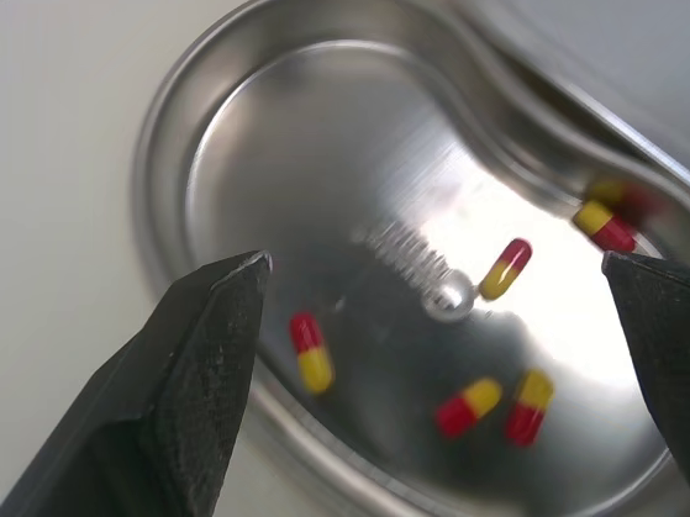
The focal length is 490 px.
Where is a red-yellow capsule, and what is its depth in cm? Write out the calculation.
Pixel: (316, 369)
Opposite edges: (298, 314), (323, 390)
Size in pixels = √((323 - 298)² + (390 - 314)²) = 80 px
Physical size ≈ 2.3 cm
Distance from the camera = focal length × physical size / size in pixels = 490 × 2.3 / 80 = 14.1 cm
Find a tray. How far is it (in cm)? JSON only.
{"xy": [338, 128], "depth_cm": 16.9}
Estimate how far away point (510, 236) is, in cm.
15.3
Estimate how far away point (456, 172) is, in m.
0.16
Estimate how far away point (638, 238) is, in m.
0.14
